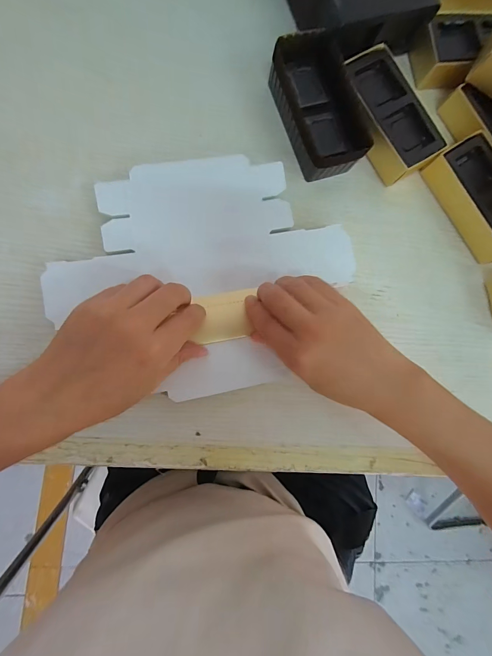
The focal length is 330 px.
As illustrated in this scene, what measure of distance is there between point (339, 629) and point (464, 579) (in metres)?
1.14

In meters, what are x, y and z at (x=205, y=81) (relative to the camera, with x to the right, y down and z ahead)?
(-0.039, -0.234, 0.309)

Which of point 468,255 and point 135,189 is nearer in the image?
point 135,189

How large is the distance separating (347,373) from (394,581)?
1.15 meters

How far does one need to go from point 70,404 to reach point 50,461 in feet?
0.31

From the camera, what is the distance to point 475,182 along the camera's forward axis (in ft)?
1.01

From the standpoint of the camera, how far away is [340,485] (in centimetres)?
45.7

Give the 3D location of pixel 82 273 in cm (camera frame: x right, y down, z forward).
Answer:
(-12.5, -4.2, 24.9)

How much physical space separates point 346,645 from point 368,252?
11.55 inches

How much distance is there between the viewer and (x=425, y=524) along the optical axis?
39.90 inches

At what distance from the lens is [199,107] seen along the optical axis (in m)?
0.31

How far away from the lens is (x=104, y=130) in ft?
0.96

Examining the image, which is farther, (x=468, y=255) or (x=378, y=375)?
(x=468, y=255)

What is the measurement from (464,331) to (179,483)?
0.35 m

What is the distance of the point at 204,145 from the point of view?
0.30 meters

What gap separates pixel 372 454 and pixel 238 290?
187 millimetres

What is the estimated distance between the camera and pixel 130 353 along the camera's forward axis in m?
0.19

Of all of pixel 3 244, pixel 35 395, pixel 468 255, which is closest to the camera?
pixel 35 395

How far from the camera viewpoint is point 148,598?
7.63 inches

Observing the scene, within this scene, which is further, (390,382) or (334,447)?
(334,447)

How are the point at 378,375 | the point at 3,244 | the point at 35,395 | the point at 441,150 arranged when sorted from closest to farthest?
the point at 35,395, the point at 378,375, the point at 3,244, the point at 441,150

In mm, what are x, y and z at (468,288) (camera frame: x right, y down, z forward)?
(226, -39, 329)

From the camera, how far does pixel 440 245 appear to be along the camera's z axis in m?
0.33
